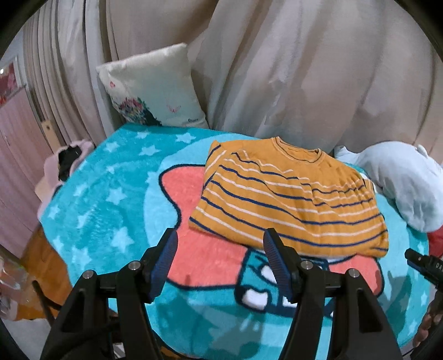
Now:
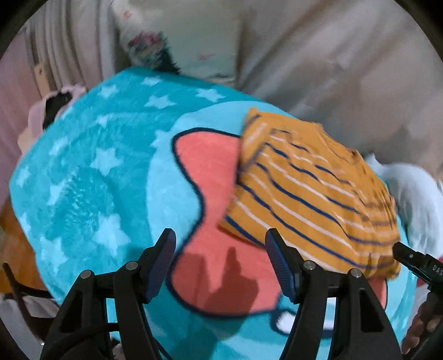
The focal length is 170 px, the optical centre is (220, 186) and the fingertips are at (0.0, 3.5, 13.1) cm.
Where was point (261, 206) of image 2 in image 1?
[216, 208]
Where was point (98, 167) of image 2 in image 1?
[111, 200]
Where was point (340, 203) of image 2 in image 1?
[289, 196]
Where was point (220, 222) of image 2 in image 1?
[190, 224]
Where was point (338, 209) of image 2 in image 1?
[288, 201]
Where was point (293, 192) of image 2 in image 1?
[242, 195]
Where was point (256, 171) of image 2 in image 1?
[211, 186]
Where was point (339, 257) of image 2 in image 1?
[293, 239]
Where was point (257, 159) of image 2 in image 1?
[213, 178]
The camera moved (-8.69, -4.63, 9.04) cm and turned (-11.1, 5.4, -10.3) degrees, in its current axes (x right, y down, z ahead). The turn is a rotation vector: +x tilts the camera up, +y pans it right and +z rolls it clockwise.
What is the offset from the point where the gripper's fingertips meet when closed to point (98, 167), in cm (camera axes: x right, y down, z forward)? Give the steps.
Same point in image 1: (111, 200)
Lens distortion: too large to triangulate
Depth by eye ≈ 20.9 cm
Right of the camera ≈ -18.6 cm
Down from the camera ≈ -2.9 cm
From the fingertips = (right, down, depth) − fingertips = (-18.6, -2.9, 20.9) − (0.0, 3.5, 13.1) = (-18.6, -6.4, 7.8) cm
If I closed now, would that point be between the fingertips? no
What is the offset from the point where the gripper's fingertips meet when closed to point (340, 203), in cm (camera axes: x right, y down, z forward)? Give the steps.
Same point in image 1: (289, 196)
Lens distortion: too large to triangulate
Depth by eye ≈ 21.5 cm
Right of the camera ≈ 18.4 cm
Down from the camera ≈ 2.7 cm
From the fingertips = (right, down, depth) − fingertips = (18.4, 2.7, 21.5) − (0.0, 3.5, 13.1) = (18.4, -0.8, 8.4) cm
If I closed now, would that point be between the fingertips? no
